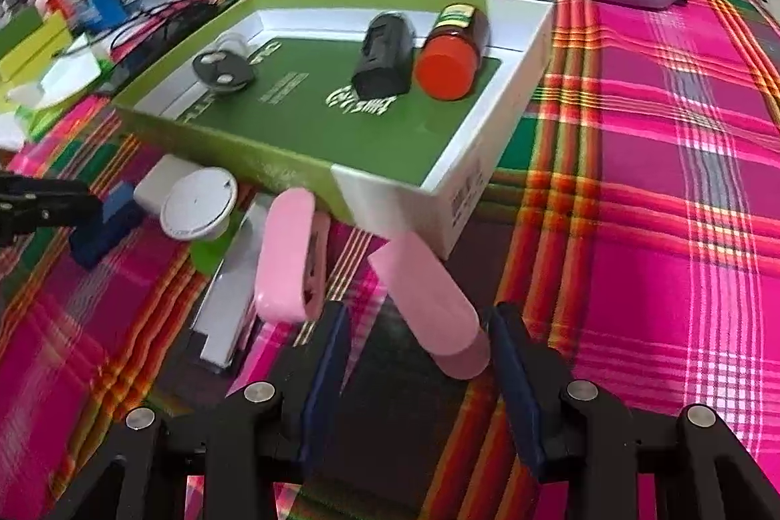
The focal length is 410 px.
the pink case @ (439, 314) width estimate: 1.8 cm
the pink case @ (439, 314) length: 4.9 cm
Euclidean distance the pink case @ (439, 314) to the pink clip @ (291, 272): 5.0 cm
